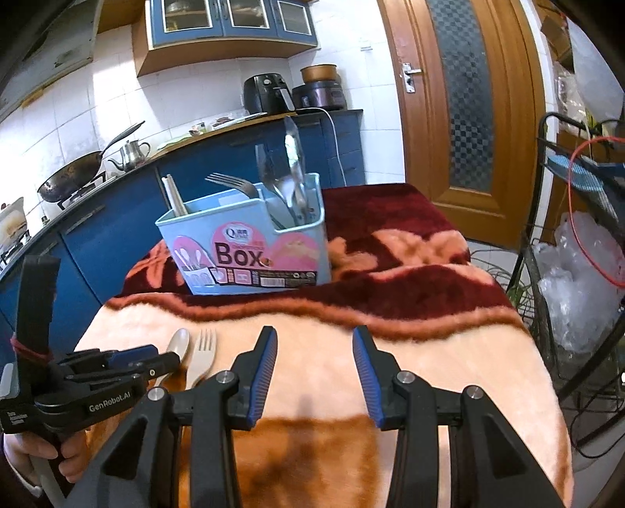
Operator: Estimate the camera's range to the point at <372, 132>. (Unit: cm) Roughly is fine. Format: JSON
Robot: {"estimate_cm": 131}
Operator: Given 10 cm, is the point at <399, 303> nearer the camera than that? Format: JSON
Robot: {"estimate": false}
Operator: quick check: the point at <142, 363> or the point at <142, 387> closer to cam? Format: JSON
Robot: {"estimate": "point at <142, 387>"}
Operator: Given the point at <477, 387> and the point at <478, 246>, return the one farther from the camera. Format: JSON
Robot: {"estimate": "point at <478, 246>"}
Operator: Camera distance of the point at <484, 236> (cm)? Roughly is fine. Format: JSON
Robot: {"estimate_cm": 115}
Operator: Could you tell me how far apart the point at <477, 387> and the point at <372, 132> really are (cm)? Roughly is fine. Format: JSON
Robot: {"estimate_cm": 158}
Operator: Roughly how far is the point at <484, 236> from the point at <142, 363> in the actual scene (cm)? Roughly is fine. Format: JSON
Robot: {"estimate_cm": 155}
